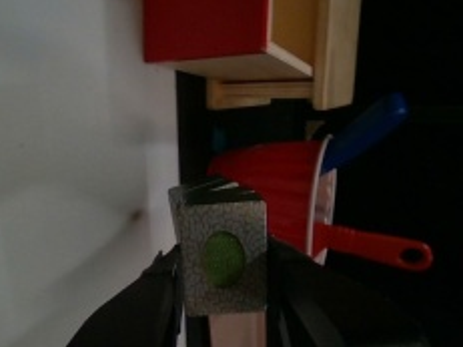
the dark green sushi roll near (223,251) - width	1.8 cm
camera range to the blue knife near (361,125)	27.2 cm
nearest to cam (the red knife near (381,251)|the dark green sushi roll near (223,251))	the dark green sushi roll
